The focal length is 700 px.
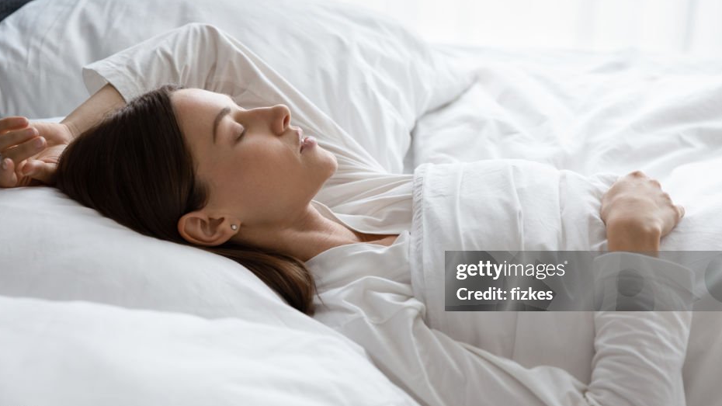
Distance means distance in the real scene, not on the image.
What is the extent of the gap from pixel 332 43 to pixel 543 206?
675 millimetres

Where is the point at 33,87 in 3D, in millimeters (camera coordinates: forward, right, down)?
(1346, -627, -222)

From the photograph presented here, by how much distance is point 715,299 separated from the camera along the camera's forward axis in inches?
36.1

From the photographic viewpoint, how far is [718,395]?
866 mm

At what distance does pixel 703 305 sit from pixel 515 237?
257mm

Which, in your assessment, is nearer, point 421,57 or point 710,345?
point 710,345

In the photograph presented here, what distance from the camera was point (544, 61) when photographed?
6.21 feet

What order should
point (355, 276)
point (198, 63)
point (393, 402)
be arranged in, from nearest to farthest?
point (393, 402) → point (355, 276) → point (198, 63)

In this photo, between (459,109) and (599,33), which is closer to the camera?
(459,109)

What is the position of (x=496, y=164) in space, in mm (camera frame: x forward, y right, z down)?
(1120, 218, -62)

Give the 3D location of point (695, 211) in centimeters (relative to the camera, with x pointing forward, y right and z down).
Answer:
(102, 49, 1)

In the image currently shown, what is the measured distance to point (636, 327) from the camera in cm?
87

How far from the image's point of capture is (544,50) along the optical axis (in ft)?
6.47

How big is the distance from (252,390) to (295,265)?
0.38 metres

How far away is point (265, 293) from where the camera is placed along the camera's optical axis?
0.88 metres

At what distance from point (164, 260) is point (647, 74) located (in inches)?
51.7

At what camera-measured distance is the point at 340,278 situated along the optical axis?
1013 millimetres

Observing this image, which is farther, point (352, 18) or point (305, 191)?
point (352, 18)

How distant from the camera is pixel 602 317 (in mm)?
905

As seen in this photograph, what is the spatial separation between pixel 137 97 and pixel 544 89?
0.98 m

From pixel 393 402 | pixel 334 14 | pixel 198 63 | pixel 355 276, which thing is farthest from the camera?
pixel 334 14

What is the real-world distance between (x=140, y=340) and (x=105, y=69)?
72 cm

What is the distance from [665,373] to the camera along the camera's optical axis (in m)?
0.84
